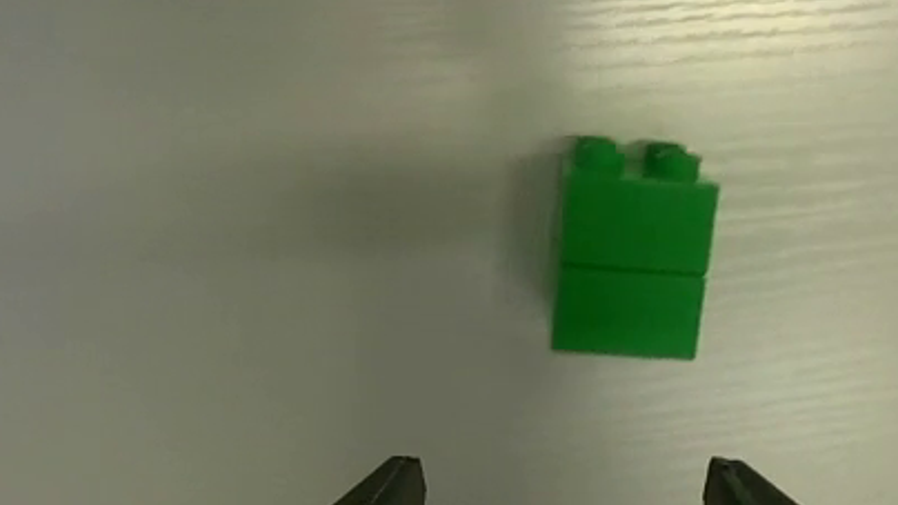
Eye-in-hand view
Which way to the green brick at <634, 314> from the tool tip, left or right? Answer: It's right for the green brick at <634, 314>.
How far must you still advance to be level with the green brick at <634, 314>? Answer: 0.046 m.
